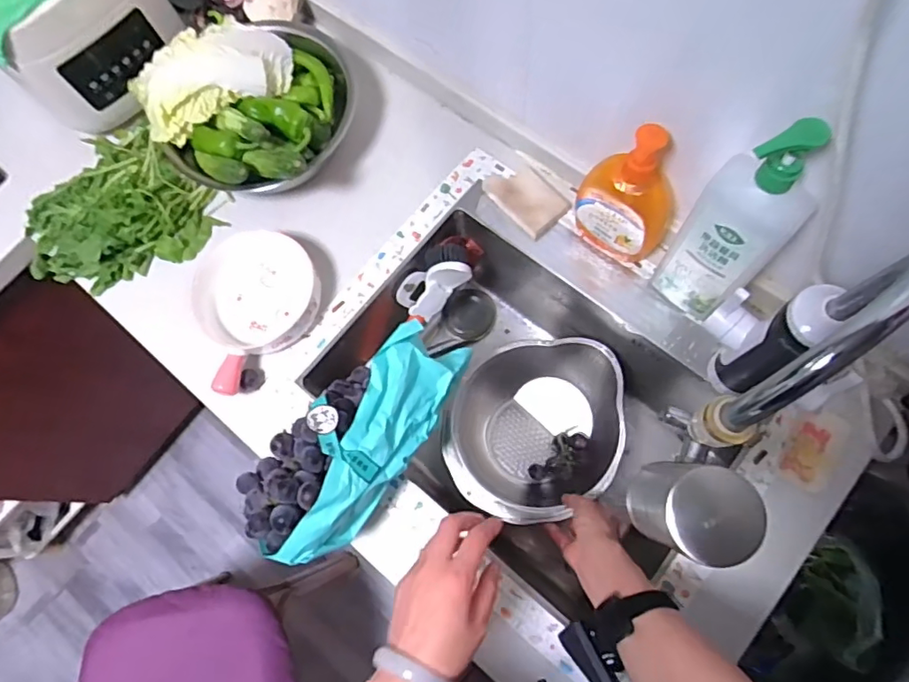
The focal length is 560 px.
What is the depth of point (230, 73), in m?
0.676
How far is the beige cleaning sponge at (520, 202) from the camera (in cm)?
73.0
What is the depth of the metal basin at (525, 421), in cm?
76.5
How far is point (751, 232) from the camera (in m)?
0.524
